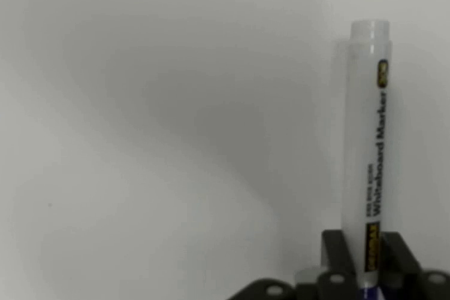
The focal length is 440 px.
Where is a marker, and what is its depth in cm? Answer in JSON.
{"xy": [369, 50], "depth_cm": 14.4}
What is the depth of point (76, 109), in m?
0.197
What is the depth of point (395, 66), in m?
0.182
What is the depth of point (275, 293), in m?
0.118
